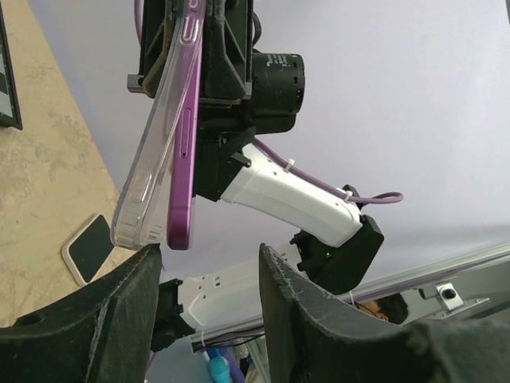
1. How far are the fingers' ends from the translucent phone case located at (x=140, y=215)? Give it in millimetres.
36mm
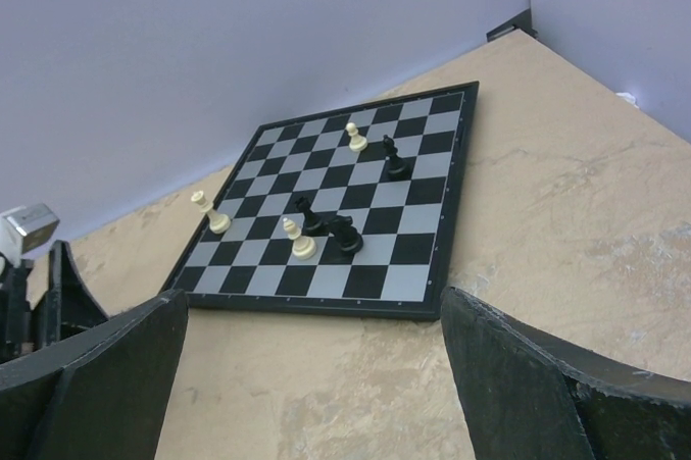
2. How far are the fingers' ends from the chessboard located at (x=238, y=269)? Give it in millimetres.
327mm
